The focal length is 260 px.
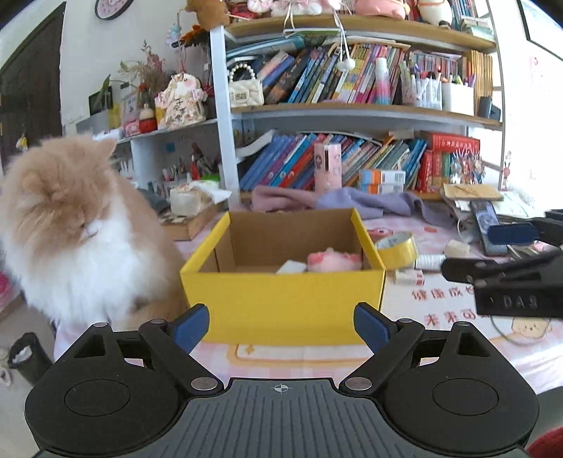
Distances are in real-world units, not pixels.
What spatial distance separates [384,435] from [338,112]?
2.919ft

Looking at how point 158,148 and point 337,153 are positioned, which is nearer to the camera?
point 337,153

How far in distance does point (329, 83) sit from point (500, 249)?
2.261 feet

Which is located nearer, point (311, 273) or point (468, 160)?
point (311, 273)

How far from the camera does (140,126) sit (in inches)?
31.72

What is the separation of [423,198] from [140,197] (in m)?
0.793

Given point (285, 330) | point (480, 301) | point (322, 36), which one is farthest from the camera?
point (322, 36)

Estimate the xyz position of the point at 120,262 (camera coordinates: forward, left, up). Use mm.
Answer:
(317, 229, -28)

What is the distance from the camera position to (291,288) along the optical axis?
287 mm

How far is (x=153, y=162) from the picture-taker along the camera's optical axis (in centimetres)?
98.8

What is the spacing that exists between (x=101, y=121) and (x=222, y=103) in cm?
81.4

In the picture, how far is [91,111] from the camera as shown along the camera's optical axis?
99.0 centimetres

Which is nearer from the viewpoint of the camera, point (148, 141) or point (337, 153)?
point (337, 153)

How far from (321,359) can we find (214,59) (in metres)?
0.816

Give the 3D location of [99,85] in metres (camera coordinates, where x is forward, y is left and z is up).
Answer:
(0.933, 0.965, 0.821)

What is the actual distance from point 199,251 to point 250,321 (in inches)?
4.66

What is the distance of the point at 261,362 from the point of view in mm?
311

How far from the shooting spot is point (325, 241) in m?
0.488

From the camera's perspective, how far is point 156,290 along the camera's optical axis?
1.264 ft

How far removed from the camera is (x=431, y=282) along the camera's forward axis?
43.0 centimetres

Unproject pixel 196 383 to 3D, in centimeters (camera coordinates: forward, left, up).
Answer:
(5.9, 2.3, -3.7)

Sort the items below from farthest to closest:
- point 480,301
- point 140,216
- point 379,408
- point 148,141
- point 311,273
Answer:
point 148,141
point 140,216
point 311,273
point 480,301
point 379,408

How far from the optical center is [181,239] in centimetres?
66.1
